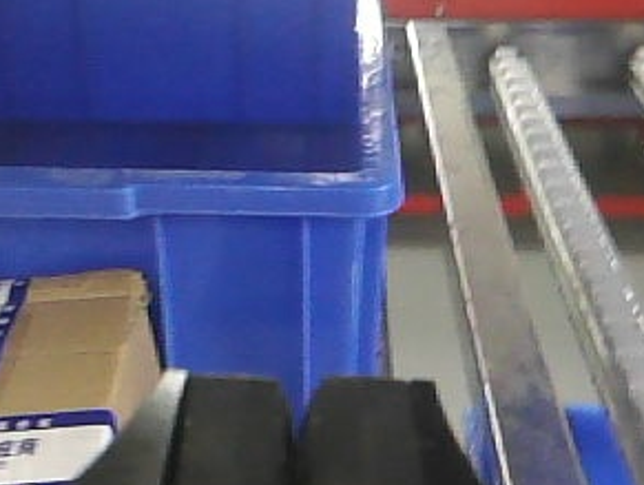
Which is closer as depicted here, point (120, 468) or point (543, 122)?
point (120, 468)

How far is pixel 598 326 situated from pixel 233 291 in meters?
0.328

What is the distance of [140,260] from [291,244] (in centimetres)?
6.7

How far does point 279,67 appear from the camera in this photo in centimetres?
93.2

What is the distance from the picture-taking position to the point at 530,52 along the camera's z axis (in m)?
1.209

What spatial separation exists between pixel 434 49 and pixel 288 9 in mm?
271

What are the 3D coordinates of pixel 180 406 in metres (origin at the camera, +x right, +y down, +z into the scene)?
(-0.015, 0.017, 0.114)

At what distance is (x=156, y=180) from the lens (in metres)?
0.462

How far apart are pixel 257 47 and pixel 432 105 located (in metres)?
0.179

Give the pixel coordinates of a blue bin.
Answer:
(36,156)

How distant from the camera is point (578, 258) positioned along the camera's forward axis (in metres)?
0.815

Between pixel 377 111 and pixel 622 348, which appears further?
pixel 622 348

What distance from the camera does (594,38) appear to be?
1228 millimetres

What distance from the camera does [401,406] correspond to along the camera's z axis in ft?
0.381

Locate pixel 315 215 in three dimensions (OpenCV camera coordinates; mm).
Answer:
(-3, -11, 467)

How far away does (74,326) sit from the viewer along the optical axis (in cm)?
45.0

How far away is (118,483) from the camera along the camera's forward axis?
0.322ft
